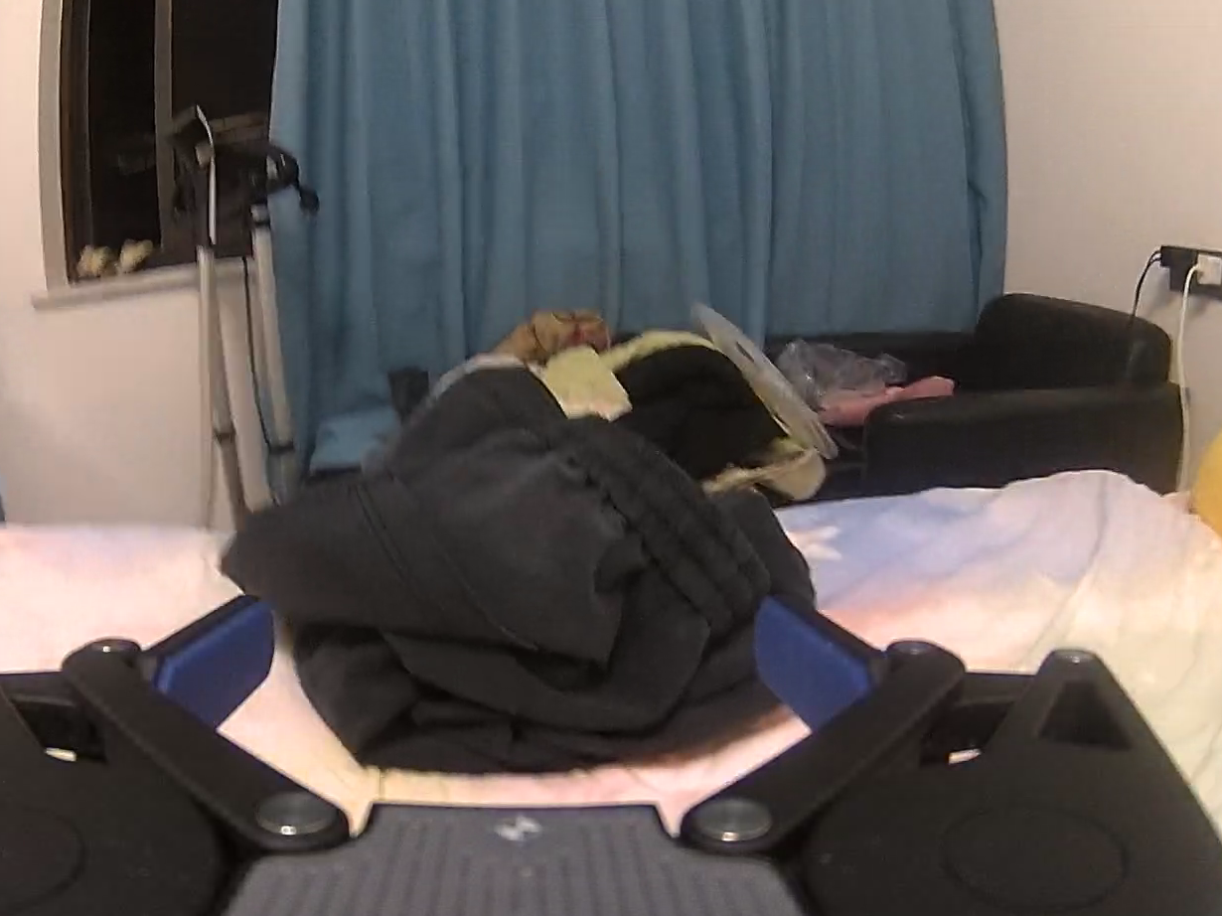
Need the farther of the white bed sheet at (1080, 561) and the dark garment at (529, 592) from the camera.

white bed sheet

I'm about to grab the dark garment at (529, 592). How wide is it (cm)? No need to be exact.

24

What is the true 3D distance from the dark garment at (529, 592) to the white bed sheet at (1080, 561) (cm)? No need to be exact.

45

